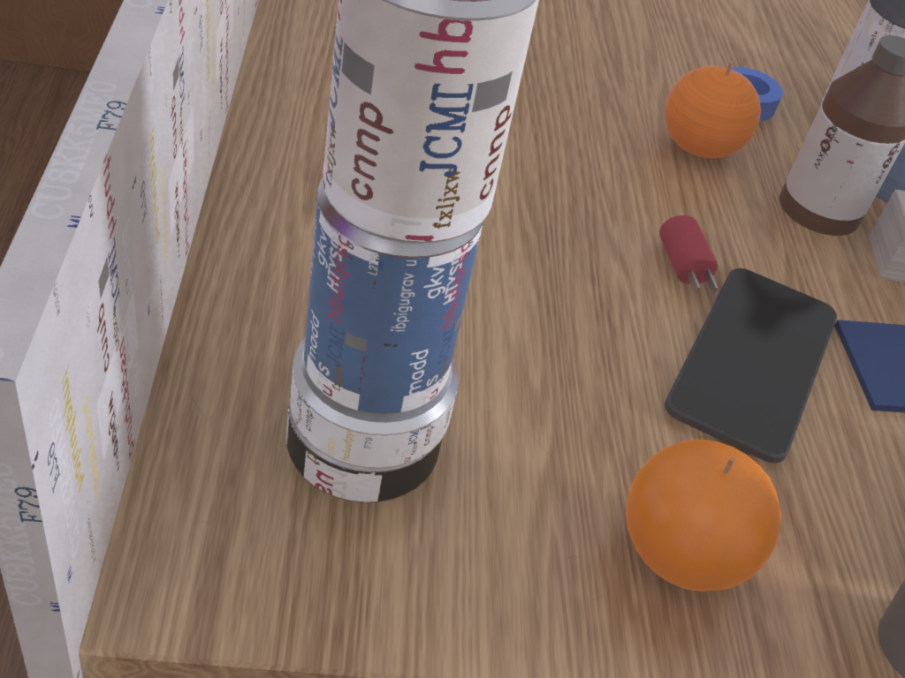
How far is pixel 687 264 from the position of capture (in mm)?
724

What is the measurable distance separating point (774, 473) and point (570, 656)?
0.185m

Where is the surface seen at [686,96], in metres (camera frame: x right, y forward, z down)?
(0.179, 0.817, -0.186)

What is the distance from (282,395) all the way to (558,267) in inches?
8.76

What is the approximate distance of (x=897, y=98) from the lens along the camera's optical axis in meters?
0.736

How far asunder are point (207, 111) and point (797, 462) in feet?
1.414

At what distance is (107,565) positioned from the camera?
51.9 centimetres

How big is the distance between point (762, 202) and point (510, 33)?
0.492m

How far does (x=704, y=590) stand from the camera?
0.536 metres

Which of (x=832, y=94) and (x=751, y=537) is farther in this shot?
(x=832, y=94)

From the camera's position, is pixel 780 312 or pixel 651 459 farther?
pixel 780 312

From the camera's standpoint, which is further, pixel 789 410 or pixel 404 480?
pixel 789 410

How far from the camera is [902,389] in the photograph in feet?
2.261

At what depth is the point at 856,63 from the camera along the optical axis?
878 mm

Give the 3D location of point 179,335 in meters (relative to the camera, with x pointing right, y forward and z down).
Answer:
(-0.162, 0.633, -0.002)

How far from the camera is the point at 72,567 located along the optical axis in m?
0.455

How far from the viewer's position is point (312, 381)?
1.718 feet

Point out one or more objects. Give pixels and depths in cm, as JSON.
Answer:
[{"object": "charger", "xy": [688, 252], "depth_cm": 72.7}, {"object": "phone", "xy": [753, 365], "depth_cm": 68.0}]
